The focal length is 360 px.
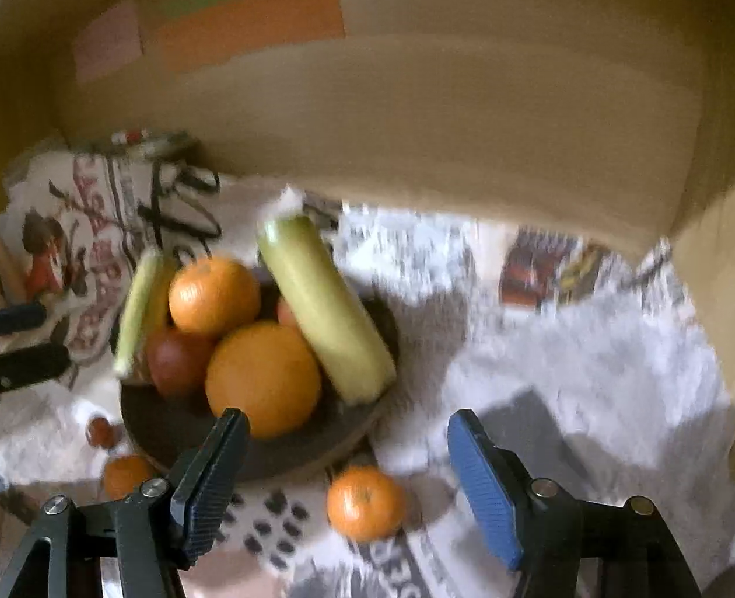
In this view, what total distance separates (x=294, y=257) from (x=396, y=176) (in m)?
0.174

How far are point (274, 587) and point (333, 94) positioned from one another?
0.358 metres

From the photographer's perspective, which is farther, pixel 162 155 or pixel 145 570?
pixel 162 155

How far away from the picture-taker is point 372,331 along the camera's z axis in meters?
0.191

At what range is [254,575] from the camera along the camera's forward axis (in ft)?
0.426

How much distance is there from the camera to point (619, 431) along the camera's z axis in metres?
0.181

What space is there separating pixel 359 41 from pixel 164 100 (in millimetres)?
232

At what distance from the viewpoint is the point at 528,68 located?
0.222 m

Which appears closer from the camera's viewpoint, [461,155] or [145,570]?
[145,570]

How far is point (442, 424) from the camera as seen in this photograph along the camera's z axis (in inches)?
7.79

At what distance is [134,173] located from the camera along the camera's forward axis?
10.39 inches

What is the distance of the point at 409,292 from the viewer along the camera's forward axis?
1.012 feet

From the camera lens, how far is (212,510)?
0.072 m

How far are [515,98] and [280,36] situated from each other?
20.9 centimetres

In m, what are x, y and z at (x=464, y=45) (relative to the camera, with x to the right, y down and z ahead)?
(0.079, -0.202, 0.227)

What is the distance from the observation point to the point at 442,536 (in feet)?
0.485

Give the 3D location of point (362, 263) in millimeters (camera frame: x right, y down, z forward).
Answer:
(-5, -34, 341)

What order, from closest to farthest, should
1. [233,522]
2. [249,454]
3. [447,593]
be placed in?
[447,593]
[233,522]
[249,454]

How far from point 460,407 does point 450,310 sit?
97 millimetres

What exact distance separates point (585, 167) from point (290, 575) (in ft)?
1.168

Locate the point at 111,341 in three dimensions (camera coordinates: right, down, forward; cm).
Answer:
(-22.9, 3.4, 26.3)

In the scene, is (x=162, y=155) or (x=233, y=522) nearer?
(x=233, y=522)

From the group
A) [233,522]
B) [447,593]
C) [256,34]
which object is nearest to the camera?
[447,593]
